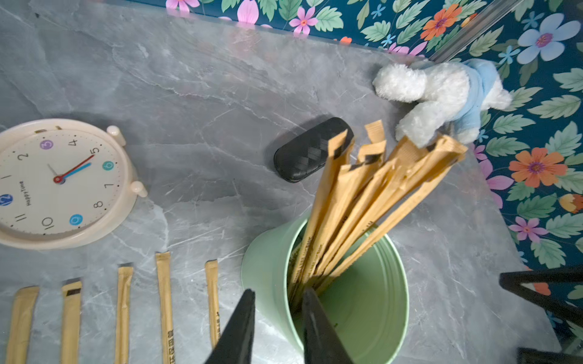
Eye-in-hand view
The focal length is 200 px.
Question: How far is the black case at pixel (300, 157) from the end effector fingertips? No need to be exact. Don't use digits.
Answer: twenty-three centimetres

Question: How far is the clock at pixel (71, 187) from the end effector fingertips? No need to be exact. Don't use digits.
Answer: twenty-five centimetres

